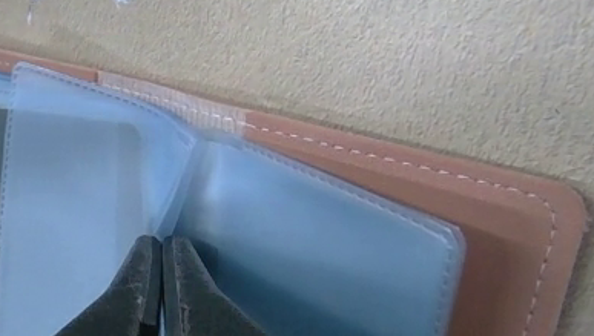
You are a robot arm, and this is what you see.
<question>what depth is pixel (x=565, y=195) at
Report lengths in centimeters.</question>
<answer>10.9 centimeters</answer>
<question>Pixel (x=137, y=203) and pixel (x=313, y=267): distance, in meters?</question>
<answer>0.045 meters</answer>
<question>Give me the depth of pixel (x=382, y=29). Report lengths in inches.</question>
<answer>4.6 inches</answer>
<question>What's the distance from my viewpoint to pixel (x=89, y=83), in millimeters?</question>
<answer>150 millimeters</answer>
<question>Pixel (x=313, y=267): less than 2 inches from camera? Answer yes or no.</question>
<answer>no</answer>
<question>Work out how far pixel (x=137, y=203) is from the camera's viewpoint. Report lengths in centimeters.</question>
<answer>14.8 centimeters</answer>
